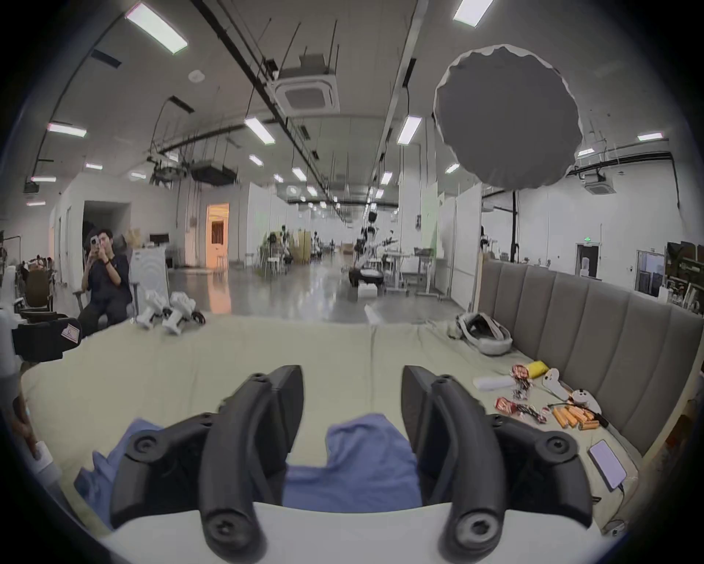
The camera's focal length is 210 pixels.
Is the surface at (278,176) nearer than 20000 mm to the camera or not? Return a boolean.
true
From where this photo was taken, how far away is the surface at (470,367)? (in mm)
614 mm
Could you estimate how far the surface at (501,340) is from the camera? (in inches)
26.0 in
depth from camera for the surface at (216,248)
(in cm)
635.3 cm
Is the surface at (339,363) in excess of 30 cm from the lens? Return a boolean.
true
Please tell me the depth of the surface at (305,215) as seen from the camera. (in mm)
7113 mm
